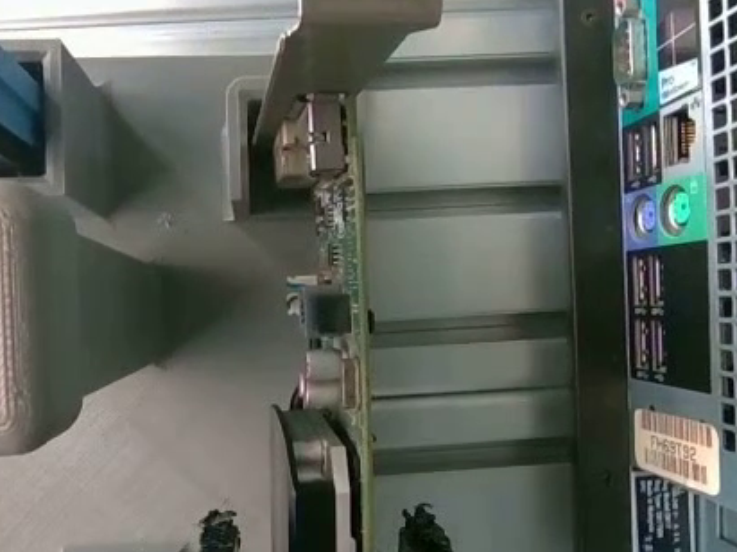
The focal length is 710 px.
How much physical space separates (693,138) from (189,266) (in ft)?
0.450

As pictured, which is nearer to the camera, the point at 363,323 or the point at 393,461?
the point at 363,323

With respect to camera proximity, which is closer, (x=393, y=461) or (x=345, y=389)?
(x=345, y=389)

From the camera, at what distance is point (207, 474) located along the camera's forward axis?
0.206 meters

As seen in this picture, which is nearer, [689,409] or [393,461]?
[689,409]

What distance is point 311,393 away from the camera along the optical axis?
147 millimetres

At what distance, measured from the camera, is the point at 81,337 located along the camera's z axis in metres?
0.086

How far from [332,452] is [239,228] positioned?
0.309 feet

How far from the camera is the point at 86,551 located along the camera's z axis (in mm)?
199

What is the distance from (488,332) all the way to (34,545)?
0.502ft

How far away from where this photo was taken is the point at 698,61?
0.584 ft

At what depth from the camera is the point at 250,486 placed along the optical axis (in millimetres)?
208

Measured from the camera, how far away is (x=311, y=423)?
5.72 inches

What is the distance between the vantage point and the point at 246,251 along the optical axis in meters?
0.211

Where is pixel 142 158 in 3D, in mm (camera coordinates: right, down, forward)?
(-67, -35, 207)

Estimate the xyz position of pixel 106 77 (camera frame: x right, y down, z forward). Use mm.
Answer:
(-78, -59, 208)

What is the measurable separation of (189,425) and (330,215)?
92mm
